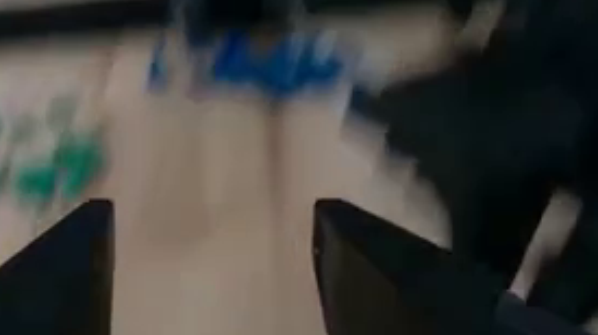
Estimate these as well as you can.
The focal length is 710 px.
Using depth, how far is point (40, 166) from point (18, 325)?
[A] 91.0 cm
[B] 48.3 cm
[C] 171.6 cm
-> B
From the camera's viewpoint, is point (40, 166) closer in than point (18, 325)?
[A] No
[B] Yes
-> A
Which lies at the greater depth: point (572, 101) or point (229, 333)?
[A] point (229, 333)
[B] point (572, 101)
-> A
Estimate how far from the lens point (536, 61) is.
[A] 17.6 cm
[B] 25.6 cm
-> B
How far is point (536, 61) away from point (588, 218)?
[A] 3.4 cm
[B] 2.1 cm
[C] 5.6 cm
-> C
